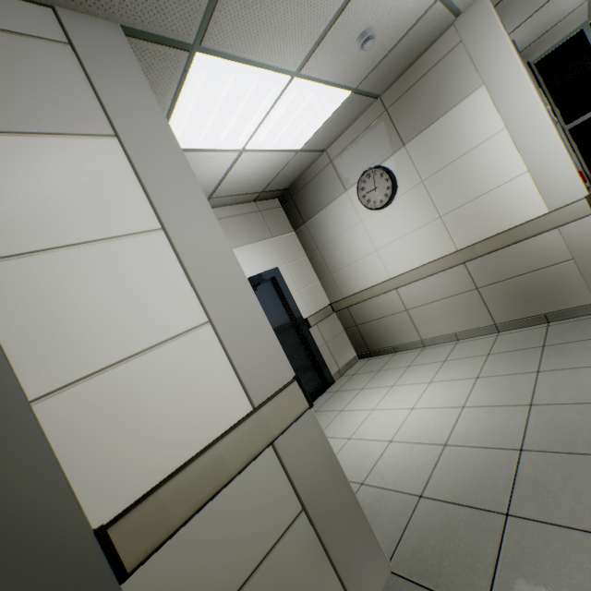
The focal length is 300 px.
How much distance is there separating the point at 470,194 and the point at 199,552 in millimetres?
3933

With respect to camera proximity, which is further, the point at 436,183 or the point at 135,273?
the point at 436,183

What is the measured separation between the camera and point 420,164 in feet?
12.0

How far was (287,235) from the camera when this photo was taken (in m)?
5.26

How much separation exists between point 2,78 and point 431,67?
3.76 meters

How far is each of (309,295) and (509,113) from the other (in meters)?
3.41

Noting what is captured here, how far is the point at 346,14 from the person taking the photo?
2266 mm

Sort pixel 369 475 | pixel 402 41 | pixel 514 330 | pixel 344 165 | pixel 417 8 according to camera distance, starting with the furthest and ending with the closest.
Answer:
1. pixel 344 165
2. pixel 514 330
3. pixel 402 41
4. pixel 417 8
5. pixel 369 475

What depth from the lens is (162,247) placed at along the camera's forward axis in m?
1.39

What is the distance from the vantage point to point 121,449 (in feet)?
3.50

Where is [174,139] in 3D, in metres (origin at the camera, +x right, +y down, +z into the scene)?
(-0.65, -0.84, 1.59)

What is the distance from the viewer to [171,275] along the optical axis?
4.52ft

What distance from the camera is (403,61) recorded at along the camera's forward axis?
126 inches

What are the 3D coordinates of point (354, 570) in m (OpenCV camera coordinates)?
(0.29, 1.34, 1.45)

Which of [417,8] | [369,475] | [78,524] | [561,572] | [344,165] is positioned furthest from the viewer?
[344,165]

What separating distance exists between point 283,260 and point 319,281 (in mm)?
814

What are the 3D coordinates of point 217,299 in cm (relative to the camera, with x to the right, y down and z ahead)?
(-38, 2, 145)

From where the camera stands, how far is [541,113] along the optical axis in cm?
279

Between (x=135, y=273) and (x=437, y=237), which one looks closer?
(x=135, y=273)

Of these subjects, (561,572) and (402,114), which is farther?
(402,114)

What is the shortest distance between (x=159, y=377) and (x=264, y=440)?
1.81 feet

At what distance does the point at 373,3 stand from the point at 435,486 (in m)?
3.55

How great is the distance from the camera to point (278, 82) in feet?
8.56
